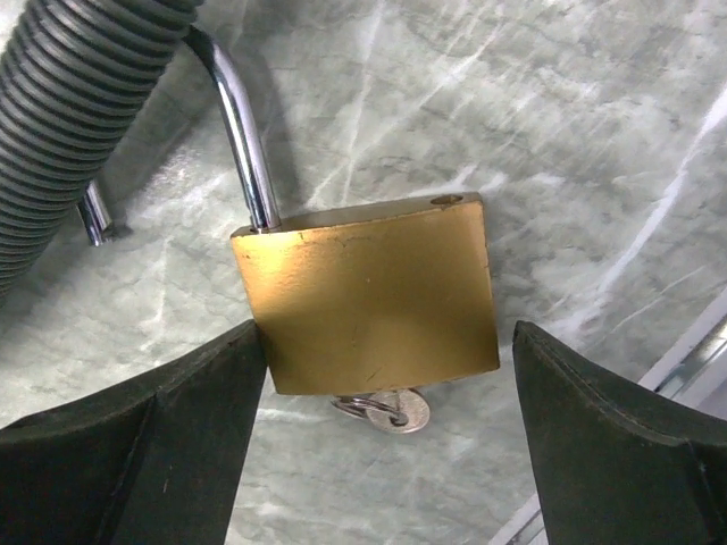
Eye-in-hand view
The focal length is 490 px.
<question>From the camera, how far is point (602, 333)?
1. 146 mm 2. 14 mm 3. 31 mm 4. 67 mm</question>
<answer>1. 146 mm</answer>
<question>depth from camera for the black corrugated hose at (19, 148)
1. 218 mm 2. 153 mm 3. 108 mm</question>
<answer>3. 108 mm</answer>
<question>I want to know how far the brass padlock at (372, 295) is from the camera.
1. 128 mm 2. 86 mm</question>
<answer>1. 128 mm</answer>
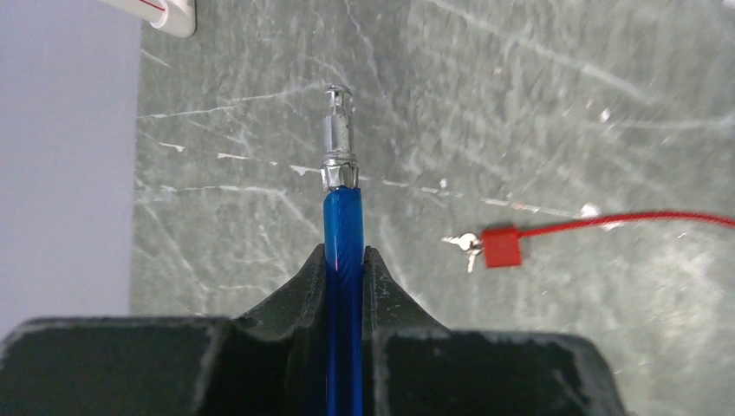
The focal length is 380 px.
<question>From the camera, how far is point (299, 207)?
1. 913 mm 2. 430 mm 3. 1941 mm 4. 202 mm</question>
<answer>2. 430 mm</answer>
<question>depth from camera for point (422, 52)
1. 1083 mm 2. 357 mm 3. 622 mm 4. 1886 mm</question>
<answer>2. 357 mm</answer>
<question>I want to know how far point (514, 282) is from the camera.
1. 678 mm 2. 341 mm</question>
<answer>2. 341 mm</answer>
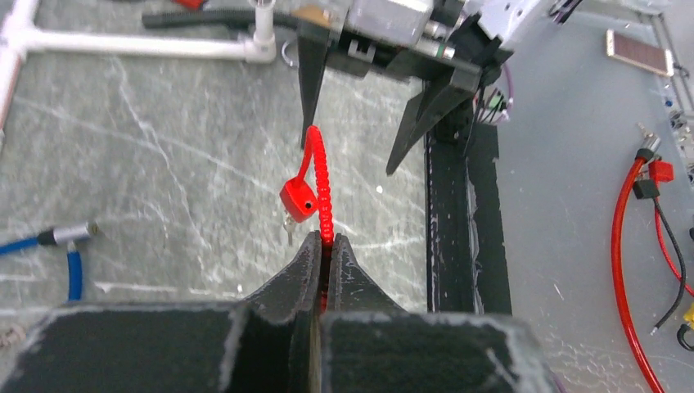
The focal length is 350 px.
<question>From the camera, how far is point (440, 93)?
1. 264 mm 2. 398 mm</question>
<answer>1. 264 mm</answer>
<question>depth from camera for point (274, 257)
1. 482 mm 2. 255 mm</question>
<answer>1. 482 mm</answer>
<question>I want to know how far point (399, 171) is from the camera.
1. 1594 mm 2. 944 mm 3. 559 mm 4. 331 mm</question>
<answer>3. 559 mm</answer>
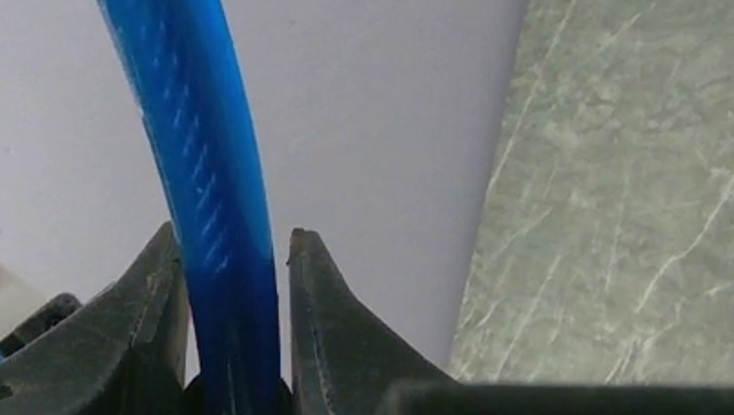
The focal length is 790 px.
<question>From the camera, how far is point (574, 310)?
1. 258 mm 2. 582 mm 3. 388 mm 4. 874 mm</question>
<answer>2. 582 mm</answer>
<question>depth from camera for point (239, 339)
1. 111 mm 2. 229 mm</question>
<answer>1. 111 mm</answer>
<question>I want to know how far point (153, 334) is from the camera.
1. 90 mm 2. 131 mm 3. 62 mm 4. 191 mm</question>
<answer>1. 90 mm</answer>
